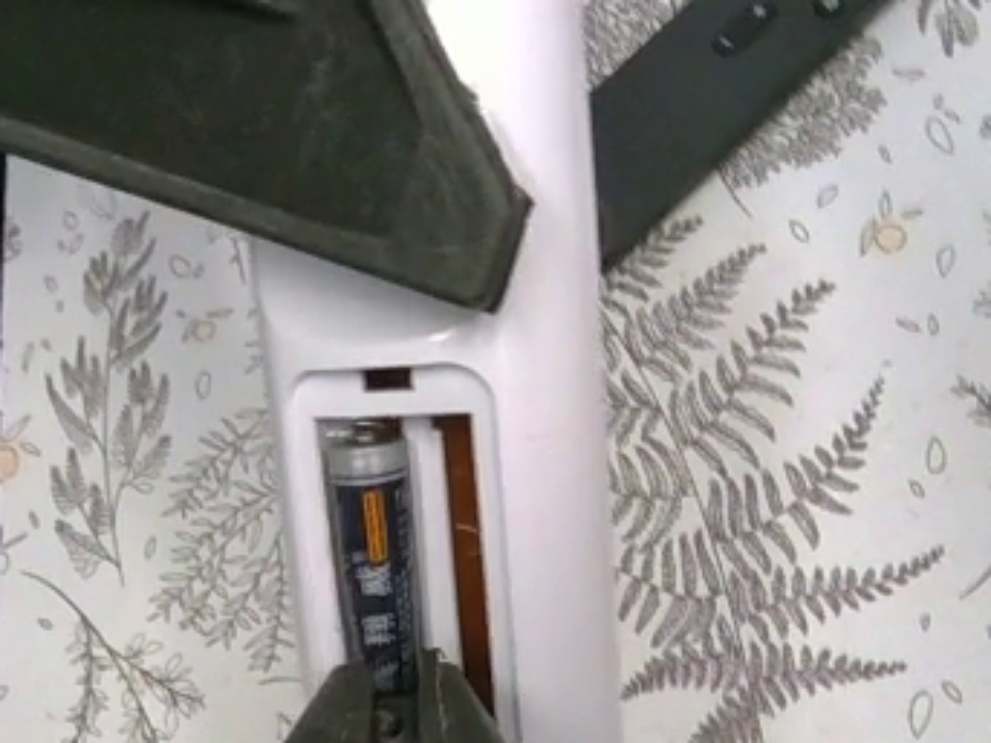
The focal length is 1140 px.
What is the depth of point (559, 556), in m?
0.14
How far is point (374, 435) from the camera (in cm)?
14.1
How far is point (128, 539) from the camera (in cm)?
29.6
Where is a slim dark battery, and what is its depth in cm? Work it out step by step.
Position in the image: (368, 452)
Edge pixels: (365, 423), (384, 740)
Apparent size = √((384 - 365)² + (740 - 423)²) = 318 px
True size ≈ 4.1 cm
Depth = focal length · true size / apparent size = 1140 · 4.1 / 318 = 14.7 cm
